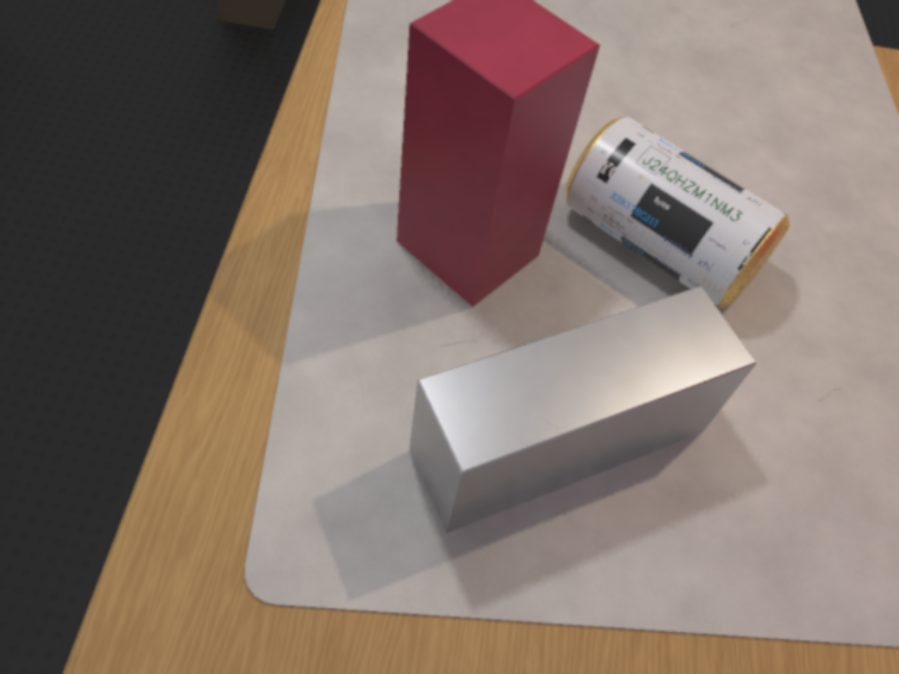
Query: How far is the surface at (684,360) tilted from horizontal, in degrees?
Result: 0
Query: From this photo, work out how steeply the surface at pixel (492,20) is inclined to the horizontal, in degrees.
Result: 0
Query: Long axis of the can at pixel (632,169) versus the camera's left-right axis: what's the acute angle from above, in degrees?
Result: 41
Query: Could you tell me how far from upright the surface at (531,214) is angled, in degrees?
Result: 0
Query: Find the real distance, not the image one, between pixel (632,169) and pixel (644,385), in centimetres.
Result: 15.8
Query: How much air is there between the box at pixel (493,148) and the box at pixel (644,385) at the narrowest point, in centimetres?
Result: 7.3
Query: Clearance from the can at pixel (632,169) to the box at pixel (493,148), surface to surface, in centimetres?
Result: 2.9
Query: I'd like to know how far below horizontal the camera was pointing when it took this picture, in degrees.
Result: 57
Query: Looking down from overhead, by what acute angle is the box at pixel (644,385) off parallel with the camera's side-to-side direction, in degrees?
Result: 24
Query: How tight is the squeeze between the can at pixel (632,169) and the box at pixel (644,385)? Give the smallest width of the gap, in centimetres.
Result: 4.3
